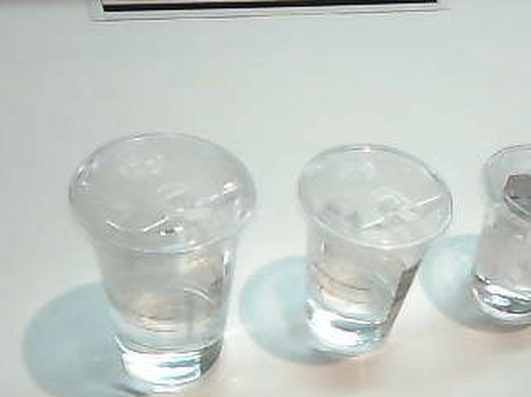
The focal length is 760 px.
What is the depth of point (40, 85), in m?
0.679
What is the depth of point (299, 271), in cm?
57.8
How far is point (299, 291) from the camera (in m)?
0.564
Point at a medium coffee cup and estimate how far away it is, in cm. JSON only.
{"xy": [371, 244], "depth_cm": 43.7}
